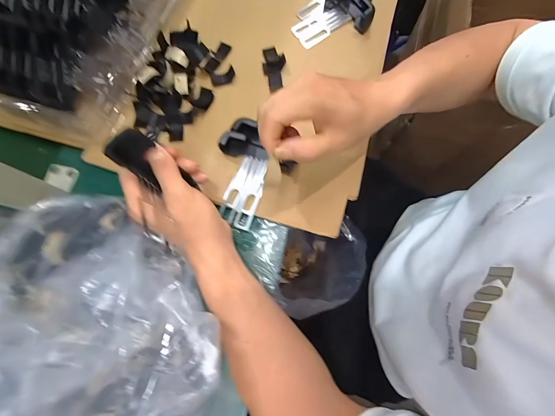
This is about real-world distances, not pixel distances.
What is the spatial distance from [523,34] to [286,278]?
1.877ft

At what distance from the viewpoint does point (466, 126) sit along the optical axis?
1.743ft

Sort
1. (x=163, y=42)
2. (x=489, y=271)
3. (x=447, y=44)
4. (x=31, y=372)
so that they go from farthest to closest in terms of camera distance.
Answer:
(x=163, y=42) > (x=447, y=44) > (x=489, y=271) > (x=31, y=372)

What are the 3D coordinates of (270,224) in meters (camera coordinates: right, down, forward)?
(-0.009, 0.022, 0.353)

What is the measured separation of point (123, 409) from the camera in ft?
0.630

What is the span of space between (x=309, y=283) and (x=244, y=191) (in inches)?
13.69

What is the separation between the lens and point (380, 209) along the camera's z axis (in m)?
0.528

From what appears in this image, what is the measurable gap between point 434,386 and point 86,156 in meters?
0.483

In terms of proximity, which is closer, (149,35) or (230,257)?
(230,257)

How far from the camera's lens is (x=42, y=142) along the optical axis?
0.388 meters

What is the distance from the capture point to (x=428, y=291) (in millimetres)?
334

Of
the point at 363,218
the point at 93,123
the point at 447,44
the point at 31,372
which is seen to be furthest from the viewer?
the point at 363,218

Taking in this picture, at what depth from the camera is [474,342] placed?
0.217m

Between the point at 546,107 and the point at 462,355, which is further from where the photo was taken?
the point at 546,107

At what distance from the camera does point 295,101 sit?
0.224m

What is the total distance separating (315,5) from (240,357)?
52.4cm

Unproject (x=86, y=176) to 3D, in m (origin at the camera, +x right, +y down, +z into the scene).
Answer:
(-0.265, -0.044, 0.369)

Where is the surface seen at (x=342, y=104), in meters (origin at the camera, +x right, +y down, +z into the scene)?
(0.055, -0.088, 0.226)

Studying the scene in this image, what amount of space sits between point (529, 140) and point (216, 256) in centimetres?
33.9

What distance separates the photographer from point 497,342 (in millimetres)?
202

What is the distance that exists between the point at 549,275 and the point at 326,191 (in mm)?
220

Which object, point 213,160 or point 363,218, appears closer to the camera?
point 213,160

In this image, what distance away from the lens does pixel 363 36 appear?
42.9 cm
